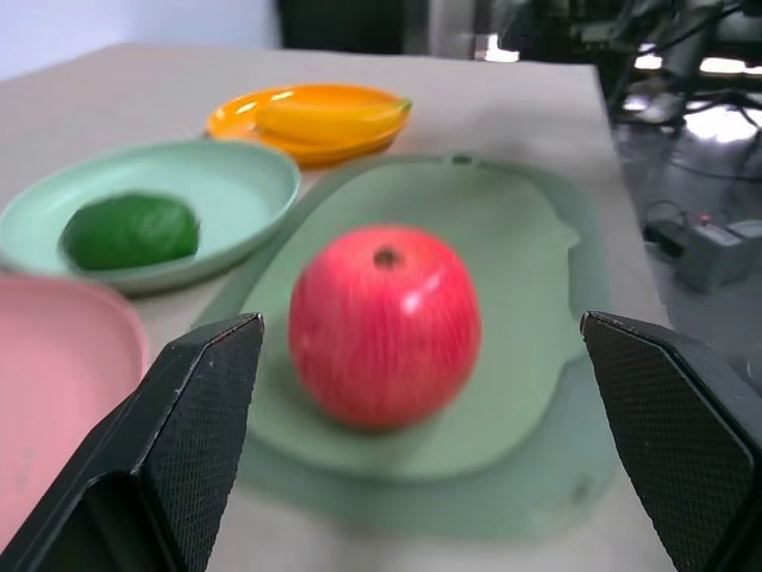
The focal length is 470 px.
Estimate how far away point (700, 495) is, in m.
0.064
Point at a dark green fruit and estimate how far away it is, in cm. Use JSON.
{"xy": [133, 229], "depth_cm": 25.4}
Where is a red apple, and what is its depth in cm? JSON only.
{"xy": [385, 322], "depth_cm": 15.7}
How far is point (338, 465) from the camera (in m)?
0.178
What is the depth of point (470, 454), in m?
0.181
